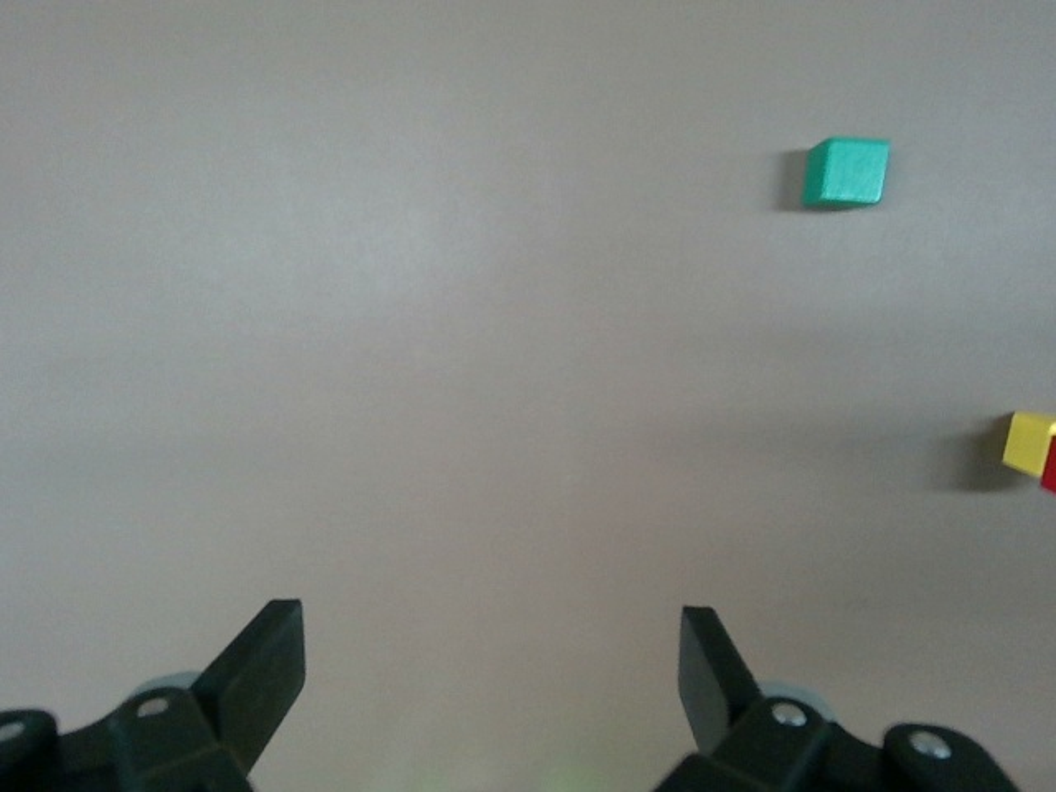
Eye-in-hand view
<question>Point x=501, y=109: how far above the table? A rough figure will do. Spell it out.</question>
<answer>zero centimetres</answer>
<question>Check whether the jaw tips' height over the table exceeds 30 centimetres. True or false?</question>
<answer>true</answer>
